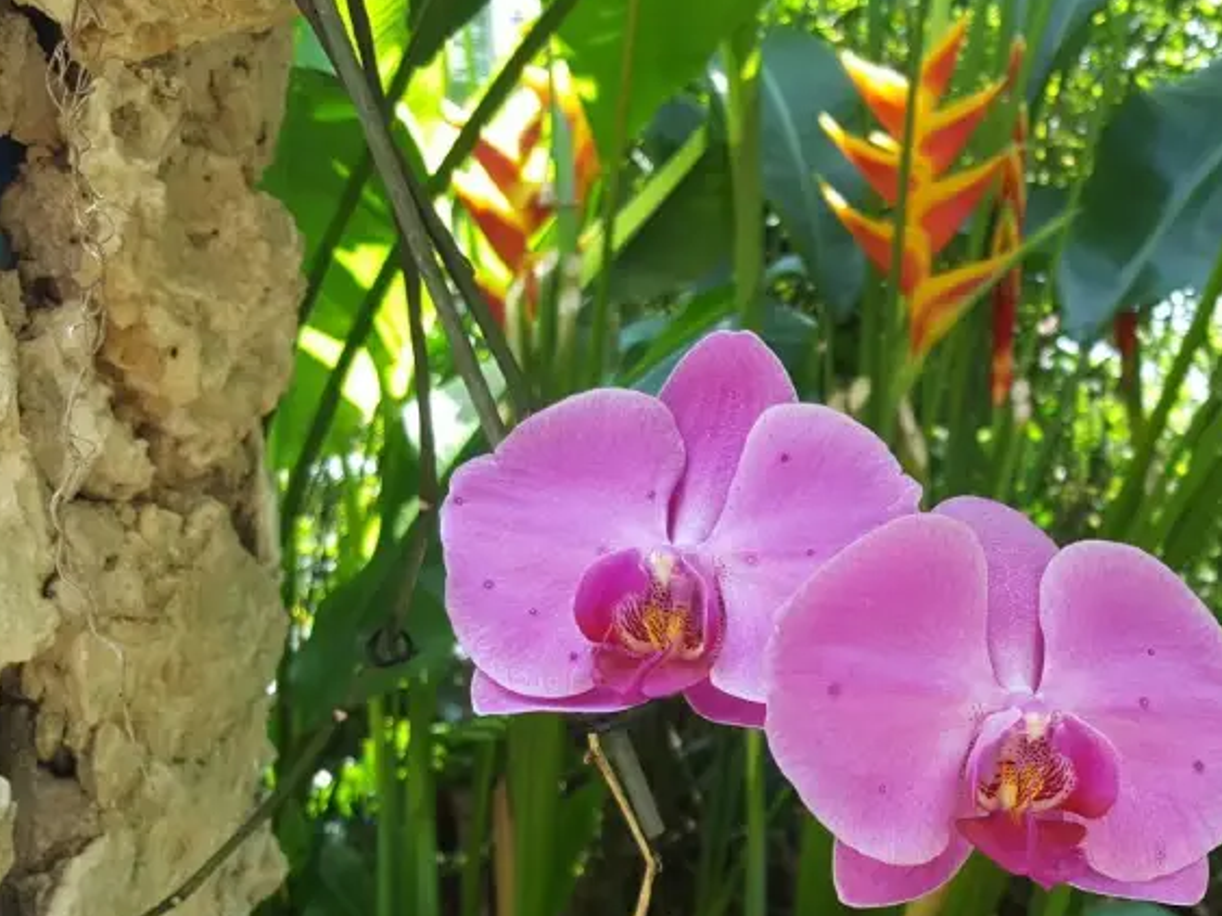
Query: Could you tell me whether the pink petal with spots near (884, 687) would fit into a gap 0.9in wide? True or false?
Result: False.
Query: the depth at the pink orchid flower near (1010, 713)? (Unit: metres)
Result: Roughly 0.435m.
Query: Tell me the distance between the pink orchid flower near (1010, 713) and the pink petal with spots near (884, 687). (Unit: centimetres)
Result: Roughly 2.9cm.
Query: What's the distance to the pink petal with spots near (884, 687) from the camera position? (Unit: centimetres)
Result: Roughly 42.7cm.
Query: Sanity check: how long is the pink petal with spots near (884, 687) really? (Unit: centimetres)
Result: Roughly 7.3cm.
